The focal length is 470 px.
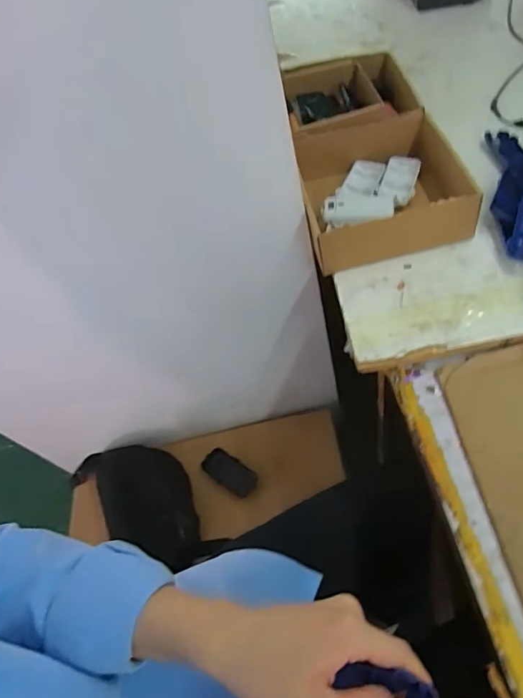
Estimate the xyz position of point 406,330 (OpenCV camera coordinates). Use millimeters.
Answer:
(171, -20, 521)

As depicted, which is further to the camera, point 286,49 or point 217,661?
point 286,49

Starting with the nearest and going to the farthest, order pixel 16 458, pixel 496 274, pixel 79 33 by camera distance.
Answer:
1. pixel 79 33
2. pixel 496 274
3. pixel 16 458

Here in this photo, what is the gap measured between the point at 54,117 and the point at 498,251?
490 mm

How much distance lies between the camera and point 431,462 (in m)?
0.46

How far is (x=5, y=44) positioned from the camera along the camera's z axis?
0.41 m

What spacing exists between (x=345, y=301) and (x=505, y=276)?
194 millimetres

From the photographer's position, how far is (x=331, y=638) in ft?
0.96

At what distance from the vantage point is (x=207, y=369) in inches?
30.78

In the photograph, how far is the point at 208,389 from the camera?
836 millimetres

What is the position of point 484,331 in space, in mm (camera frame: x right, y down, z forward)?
(255, -19, 497)

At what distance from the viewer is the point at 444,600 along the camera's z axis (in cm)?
57.0

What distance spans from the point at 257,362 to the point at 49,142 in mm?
406

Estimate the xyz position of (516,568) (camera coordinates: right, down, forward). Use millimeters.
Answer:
(230, 198, 383)

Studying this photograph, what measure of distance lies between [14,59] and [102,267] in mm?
235

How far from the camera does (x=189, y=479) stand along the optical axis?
92.2 cm

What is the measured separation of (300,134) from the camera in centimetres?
65.0

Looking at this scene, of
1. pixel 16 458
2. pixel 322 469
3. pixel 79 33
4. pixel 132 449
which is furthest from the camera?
pixel 16 458

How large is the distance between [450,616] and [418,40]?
3.267ft

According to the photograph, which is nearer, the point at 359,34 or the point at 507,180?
the point at 507,180

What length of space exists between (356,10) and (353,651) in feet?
3.70

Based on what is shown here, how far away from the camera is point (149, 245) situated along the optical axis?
609 millimetres
